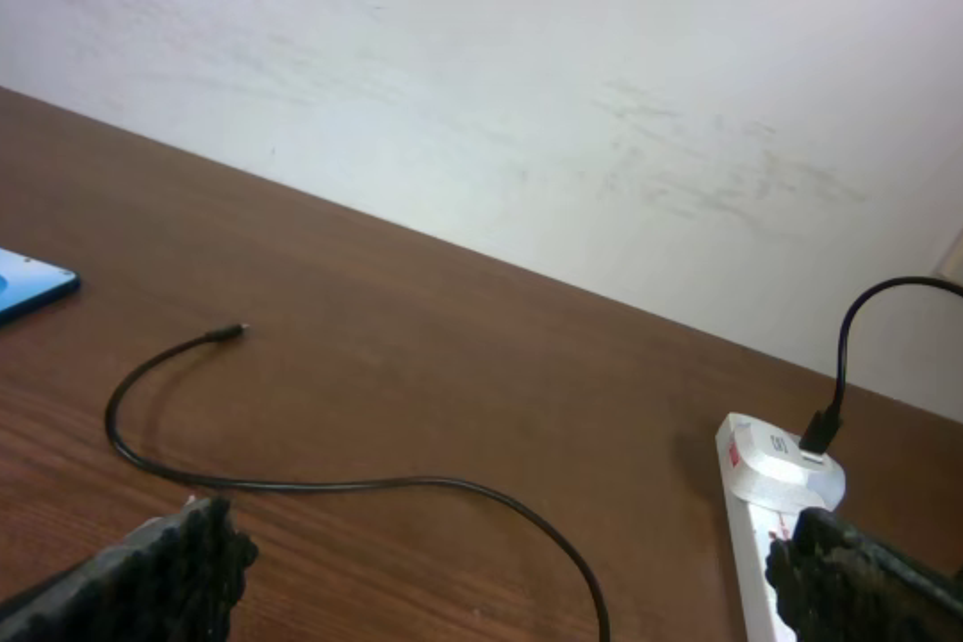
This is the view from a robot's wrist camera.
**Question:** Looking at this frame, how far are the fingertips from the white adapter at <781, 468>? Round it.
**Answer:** About 30 centimetres from the white adapter at <781, 468>.

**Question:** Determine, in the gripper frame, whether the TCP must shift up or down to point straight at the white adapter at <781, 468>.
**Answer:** It's down in the gripper's frame.

